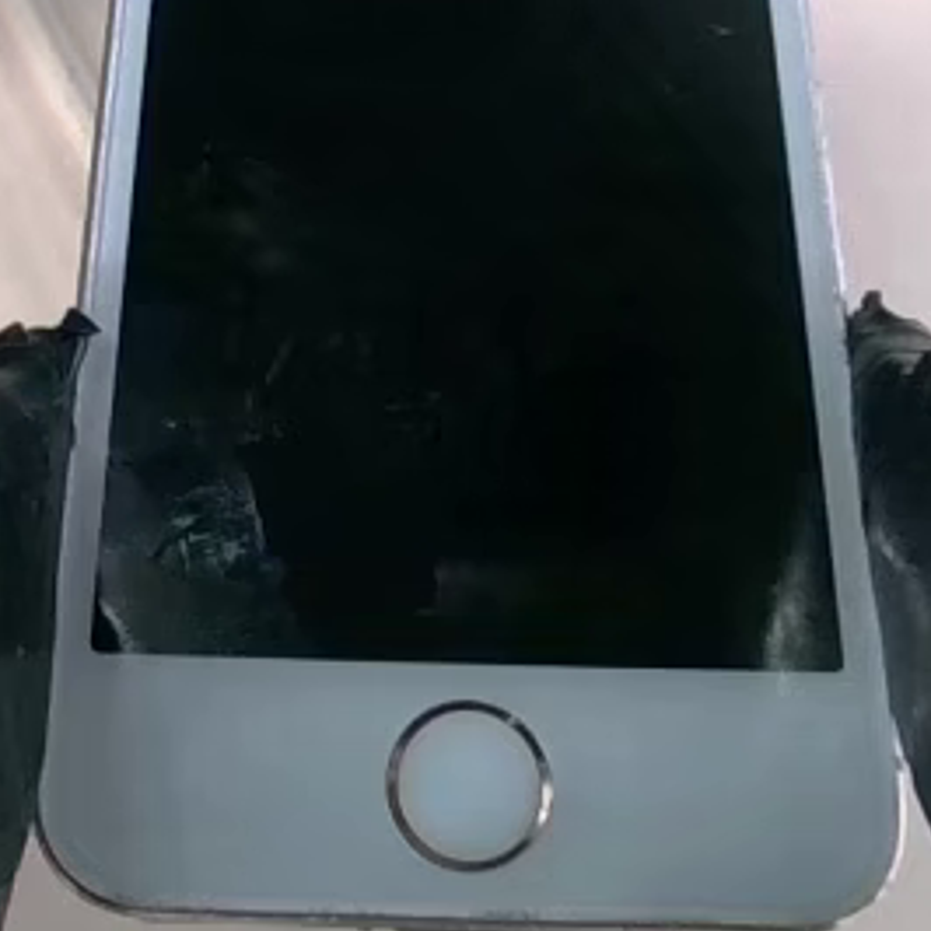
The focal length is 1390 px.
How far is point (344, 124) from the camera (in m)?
0.109
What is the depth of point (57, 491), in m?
0.094
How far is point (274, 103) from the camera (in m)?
0.110
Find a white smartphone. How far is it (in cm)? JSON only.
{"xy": [463, 600], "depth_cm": 9.3}
